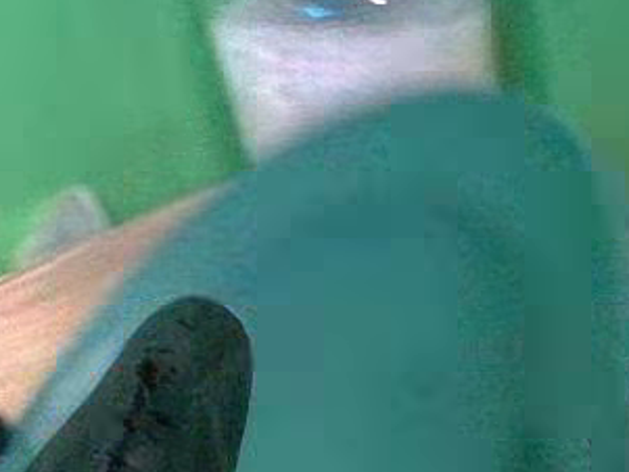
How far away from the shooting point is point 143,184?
1.303ft

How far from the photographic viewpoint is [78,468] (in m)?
0.068

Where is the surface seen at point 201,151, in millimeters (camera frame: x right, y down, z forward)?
(-51, -39, 401)

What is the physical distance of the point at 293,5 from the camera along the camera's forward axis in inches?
11.83

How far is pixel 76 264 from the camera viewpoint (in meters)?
0.384

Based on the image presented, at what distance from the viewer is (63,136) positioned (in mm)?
374

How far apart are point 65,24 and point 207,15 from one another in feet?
0.192

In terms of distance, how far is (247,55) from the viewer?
12.77 inches

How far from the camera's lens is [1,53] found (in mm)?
351

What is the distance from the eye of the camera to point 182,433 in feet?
0.252

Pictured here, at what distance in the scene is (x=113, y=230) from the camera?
0.398 metres

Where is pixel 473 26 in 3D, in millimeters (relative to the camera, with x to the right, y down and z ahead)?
(59, -78, 312)

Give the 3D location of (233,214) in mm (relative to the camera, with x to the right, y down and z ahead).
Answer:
(-24, -7, 263)
